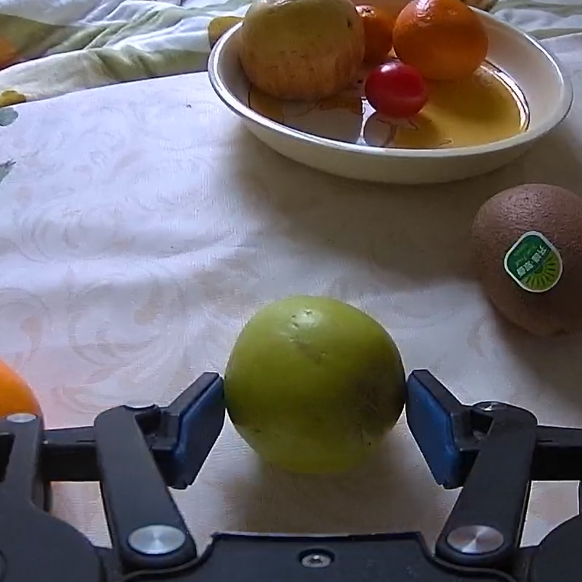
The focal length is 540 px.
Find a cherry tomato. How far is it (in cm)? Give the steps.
Pixel: (395, 90)
Endpoints: (373, 69), (417, 113)
Span in pixels = √((417 - 373)² + (113 - 69)²) = 62 px
True span ≈ 3.2 cm
Depth = focal length × true span / span in pixels = 540 × 3.2 / 62 = 27.9 cm
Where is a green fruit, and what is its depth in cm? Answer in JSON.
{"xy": [313, 382], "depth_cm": 12.1}
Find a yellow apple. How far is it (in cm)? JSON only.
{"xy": [302, 39], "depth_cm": 25.5}
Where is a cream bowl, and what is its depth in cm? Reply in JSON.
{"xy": [546, 117], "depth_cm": 23.2}
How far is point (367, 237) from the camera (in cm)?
22.6
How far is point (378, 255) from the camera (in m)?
0.219
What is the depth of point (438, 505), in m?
0.150
